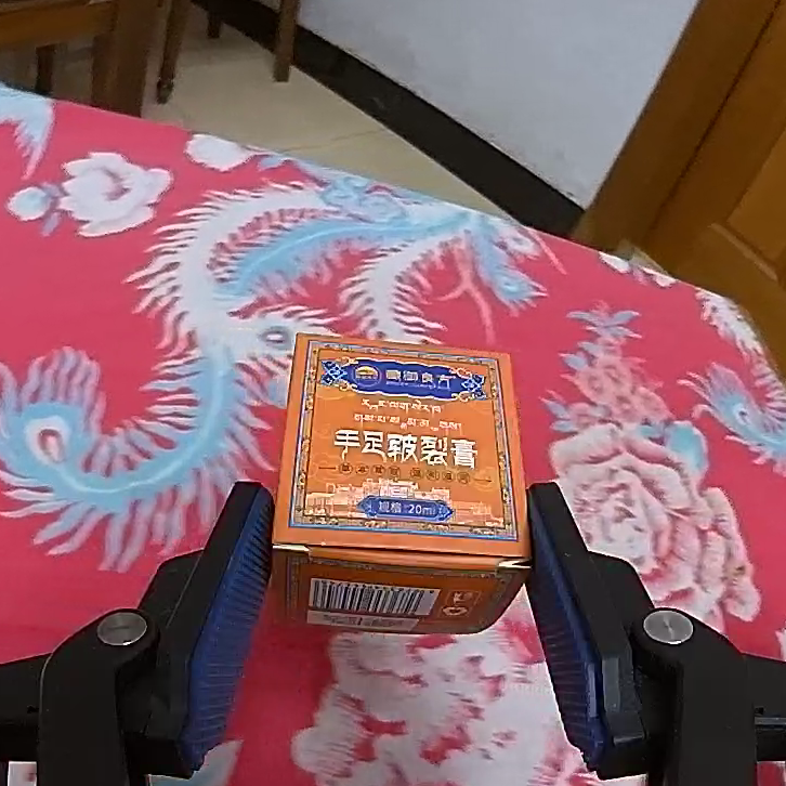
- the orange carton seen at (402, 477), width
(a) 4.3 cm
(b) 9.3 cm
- a
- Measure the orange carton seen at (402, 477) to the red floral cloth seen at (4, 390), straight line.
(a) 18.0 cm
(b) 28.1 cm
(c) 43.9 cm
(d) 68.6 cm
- a
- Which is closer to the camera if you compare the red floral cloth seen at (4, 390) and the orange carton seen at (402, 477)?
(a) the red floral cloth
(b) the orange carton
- b
